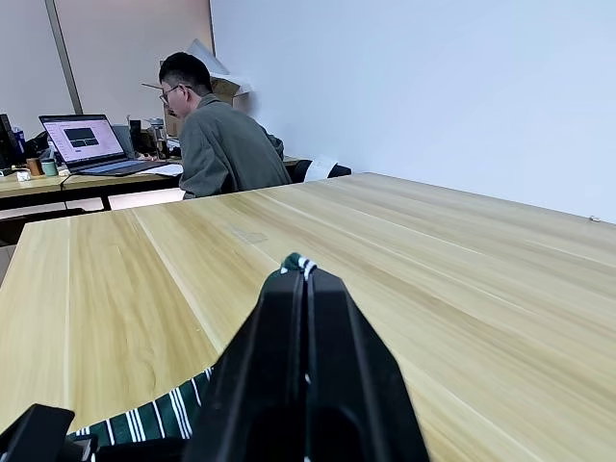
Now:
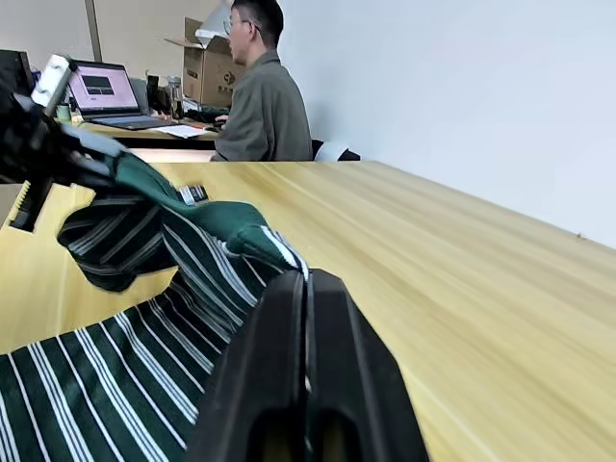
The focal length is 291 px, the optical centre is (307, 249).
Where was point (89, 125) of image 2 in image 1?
[76, 177]
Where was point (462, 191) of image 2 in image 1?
[461, 190]
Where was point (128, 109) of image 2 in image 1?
[114, 156]
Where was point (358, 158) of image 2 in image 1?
[349, 172]
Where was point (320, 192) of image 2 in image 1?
[321, 212]
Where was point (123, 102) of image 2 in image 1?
[108, 150]
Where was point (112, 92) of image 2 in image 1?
[96, 142]
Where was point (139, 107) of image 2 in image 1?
[124, 152]
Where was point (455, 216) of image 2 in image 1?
[462, 217]
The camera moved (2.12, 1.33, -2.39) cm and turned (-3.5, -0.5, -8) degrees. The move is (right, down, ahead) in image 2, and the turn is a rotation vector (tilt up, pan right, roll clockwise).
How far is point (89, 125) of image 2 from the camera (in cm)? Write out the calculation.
In image 1: (76, 177)
Lens distortion: small
With the camera's turn undone = (76, 177) rotated by (3.5, 0.5, 8) degrees = (89, 126)
Disparity in y = 126 − 125 = 1 px, too small to triangulate
Estimated depth ≈ 108.0 cm
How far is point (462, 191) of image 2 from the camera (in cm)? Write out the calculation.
In image 1: (461, 190)
Lens distortion: small
With the camera's turn undone = (461, 190) rotated by (3.5, 0.5, 8) degrees = (474, 194)
Disparity in x = 474 − 462 = 12 px
Pixels from centre = 474 − 307 = 167 px
Depth = (focal length × move right − pixels from centre × move ahead) ÷ disparity = (291 × 2.12 − 167 × (-2.39)) ÷ 12 = (616.92 − (-399.13)) ÷ 12 = 1016.05 ÷ 12 = 84.7 cm
